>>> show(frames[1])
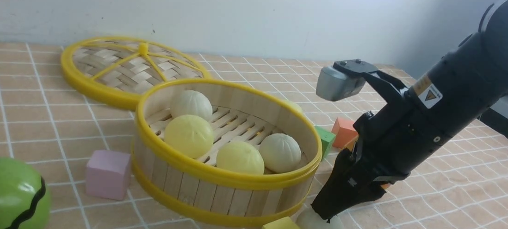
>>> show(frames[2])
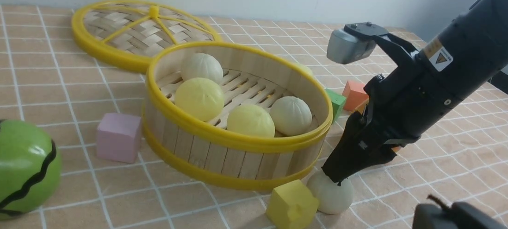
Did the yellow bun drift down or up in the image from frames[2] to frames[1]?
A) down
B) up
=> A) down
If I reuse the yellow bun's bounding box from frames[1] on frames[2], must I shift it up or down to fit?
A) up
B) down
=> A) up
